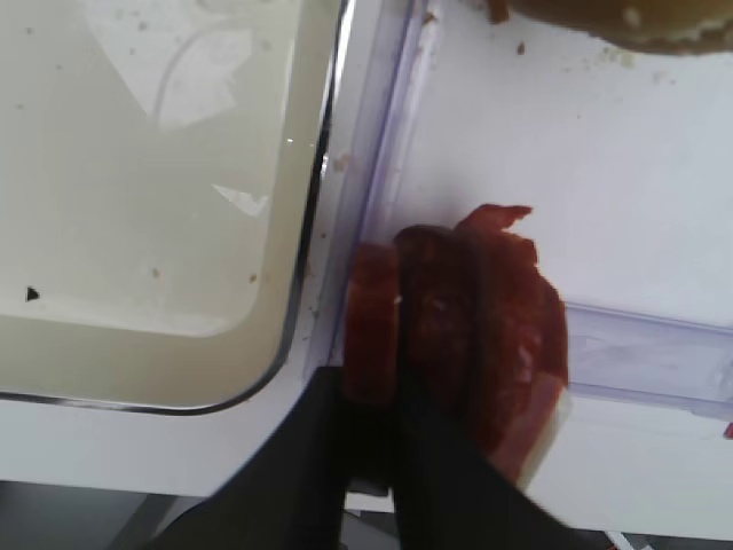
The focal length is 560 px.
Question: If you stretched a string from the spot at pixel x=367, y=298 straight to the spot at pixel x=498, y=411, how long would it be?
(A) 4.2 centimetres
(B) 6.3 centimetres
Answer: A

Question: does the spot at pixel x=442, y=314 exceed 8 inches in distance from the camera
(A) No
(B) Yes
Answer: A

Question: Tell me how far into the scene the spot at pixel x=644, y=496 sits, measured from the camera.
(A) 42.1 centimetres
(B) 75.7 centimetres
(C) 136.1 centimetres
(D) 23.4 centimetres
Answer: D

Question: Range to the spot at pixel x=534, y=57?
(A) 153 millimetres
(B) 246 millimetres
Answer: A

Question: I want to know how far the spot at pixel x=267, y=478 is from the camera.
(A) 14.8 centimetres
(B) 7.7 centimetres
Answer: B

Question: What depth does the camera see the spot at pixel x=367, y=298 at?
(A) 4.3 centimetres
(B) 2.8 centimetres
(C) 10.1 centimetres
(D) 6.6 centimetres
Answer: C

